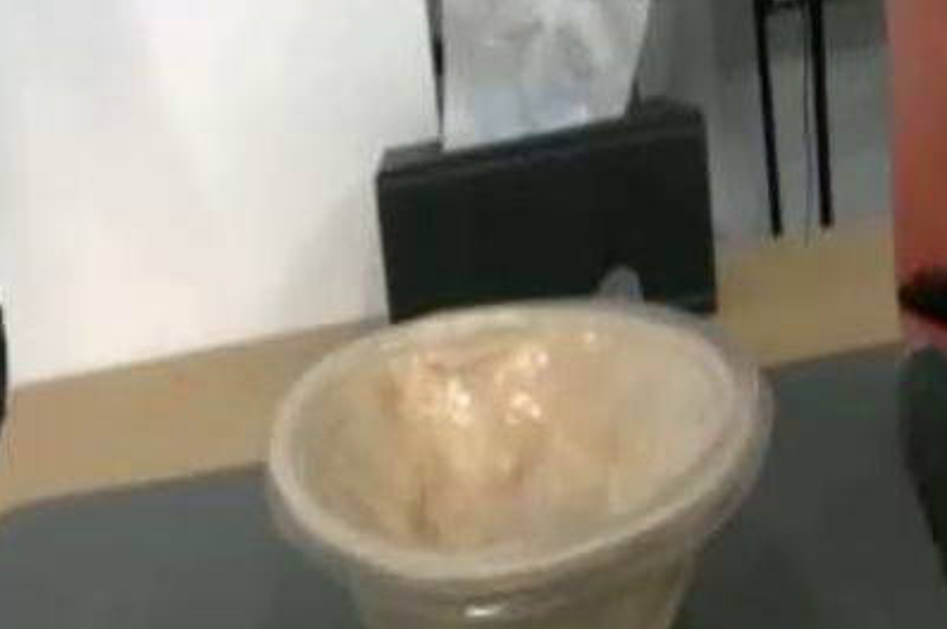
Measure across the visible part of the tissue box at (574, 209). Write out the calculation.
Actual size ≈ 19.3 cm
Edges: (378, 213), (709, 207)
Size in the image = √((709 − 378)² + (213 − 207)²) = 331 px
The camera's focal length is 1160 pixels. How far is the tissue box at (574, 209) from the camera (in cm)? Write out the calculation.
Distance = focal length × actual size ÷ size in the image = 1160 × 19.3 ÷ 331 = 67.6 cm
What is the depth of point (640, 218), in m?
0.68
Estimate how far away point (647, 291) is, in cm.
68.1
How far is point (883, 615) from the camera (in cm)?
36.8
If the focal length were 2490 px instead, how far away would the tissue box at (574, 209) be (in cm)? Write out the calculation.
Distance = focal length × actual size ÷ size in the image = 2490 × 19.3 ÷ 331 = 145.2 cm
